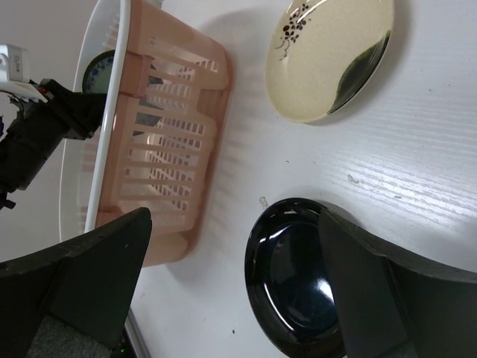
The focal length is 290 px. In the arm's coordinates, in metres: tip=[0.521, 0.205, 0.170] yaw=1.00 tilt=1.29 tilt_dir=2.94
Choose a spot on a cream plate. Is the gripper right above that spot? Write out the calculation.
Cream plate: at (332, 56)
Going straight down, the gripper lands at: (378, 226)
Error right in the picture ≈ -0.025 m
Error up in the picture ≈ 0.168 m
Picture right, in the arm's axes = (cos(yaw), sin(yaw)) = (cos(1.00), sin(1.00)) = (0.540, 0.841)
Picture up, in the arm's axes = (-sin(yaw), cos(yaw)) = (-0.841, 0.540)
Move = error right · picture right + error up · picture up = -0.025 · (0.540, 0.841) + 0.168 · (-0.841, 0.540) = (-0.155, 0.070) m
New position = tip + move = (0.521, 0.205) + (-0.155, 0.070) = (0.366, 0.275) m
Distance to move = √((-0.155)² + 0.070²) = 0.170 m
Lined up (within 0.02 m)? 0.170 ≥ 0.02, so no
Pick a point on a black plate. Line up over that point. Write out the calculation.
Black plate: at (298, 283)
Going straight down, the gripper lands at: (378, 226)
Error right in the picture ≈ -0.083 m
Error up in the picture ≈ -0.051 m
Picture right, in the arm's axes = (cos(yaw), sin(yaw)) = (cos(1.00), sin(1.00)) = (0.540, 0.841)
Picture up, in the arm's axes = (-sin(yaw), cos(yaw)) = (-0.841, 0.540)
Move = error right · picture right + error up · picture up = -0.083 · (0.540, 0.841) + (-0.051) · (-0.841, 0.540) = (-0.002, -0.097) m
New position = tip + move = (0.521, 0.205) + (-0.002, -0.097) = (0.519, 0.108) m
Distance to move = √((-0.002)² + (-0.097)²) = 0.097 m
Lined up already (within 0.02 m)? 0.097 ≥ 0.02, so no
